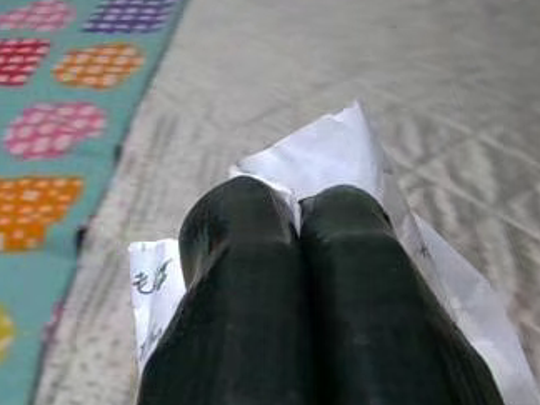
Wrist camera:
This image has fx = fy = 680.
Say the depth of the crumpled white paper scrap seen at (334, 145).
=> The z-distance from the camera to the crumpled white paper scrap seen at (334, 145) is 12.0 cm.
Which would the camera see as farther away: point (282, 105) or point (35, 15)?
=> As for point (282, 105) and point (35, 15), the farther away is point (35, 15).
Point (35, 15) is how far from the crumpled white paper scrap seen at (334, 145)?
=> Between the crumpled white paper scrap seen at (334, 145) and point (35, 15), the distance is 104.6 cm.
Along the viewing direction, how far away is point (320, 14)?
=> Looking through the camera, point (320, 14) is about 102.6 cm away.
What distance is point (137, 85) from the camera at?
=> From where the picture was taken, point (137, 85) is about 87.6 cm away.
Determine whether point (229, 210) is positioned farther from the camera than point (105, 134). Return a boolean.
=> false
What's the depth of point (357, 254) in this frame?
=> From the viewpoint of this photo, point (357, 254) is 7.6 cm away.
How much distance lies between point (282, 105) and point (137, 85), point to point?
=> Point (282, 105) and point (137, 85) are 19.7 cm apart.
